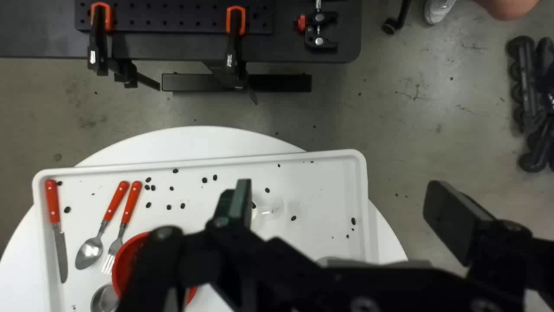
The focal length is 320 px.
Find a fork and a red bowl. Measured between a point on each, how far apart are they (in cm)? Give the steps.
Fork: pixel (137, 185), depth ~ 62.8 cm
Red bowl: pixel (124, 262), depth ~ 57.5 cm
Offset in the image plane ~ 13.5 cm
Depth offset = 62.8 - 57.5 = 5.3 cm
Straight-line distance = sqrt(offset in the image plane**2 + depth offset**2) = sqrt(13.5**2 + 5.3**2) = 14.5 cm
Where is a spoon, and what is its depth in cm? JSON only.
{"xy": [91, 249], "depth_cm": 62.9}
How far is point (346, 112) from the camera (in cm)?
135.9
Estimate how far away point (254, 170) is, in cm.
63.4
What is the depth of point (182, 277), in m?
0.103
